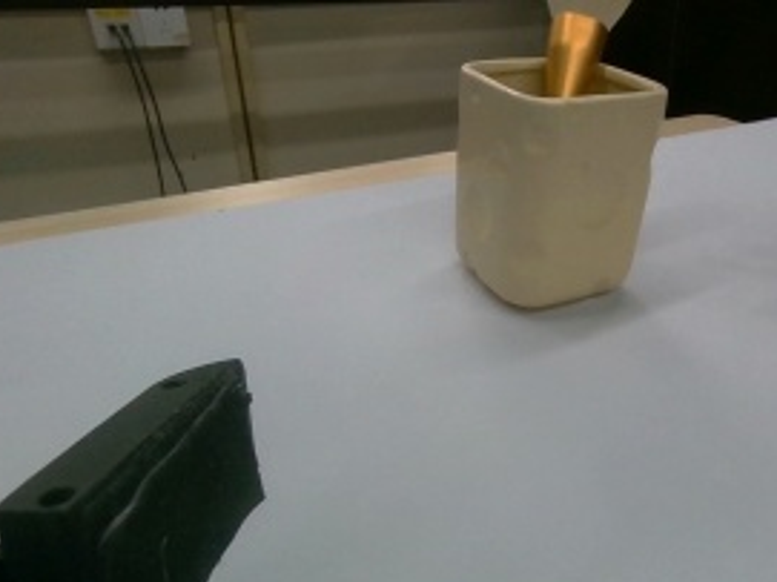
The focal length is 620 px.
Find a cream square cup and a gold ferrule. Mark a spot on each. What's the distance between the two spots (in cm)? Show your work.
Cream square cup: at (551, 150), depth ≈ 27.1 cm
Gold ferrule: at (577, 35), depth ≈ 31.2 cm
Gap across the image ≈ 7.3 cm
Depth gap = 31.2 - 27.1 = 4.1 cm
Straight-line distance = √(gap across the image² + depth gap²) = √(7.3² + 4.1²) = 8.4 cm
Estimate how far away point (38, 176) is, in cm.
120.5
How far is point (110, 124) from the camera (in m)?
1.230
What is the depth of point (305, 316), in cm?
31.4
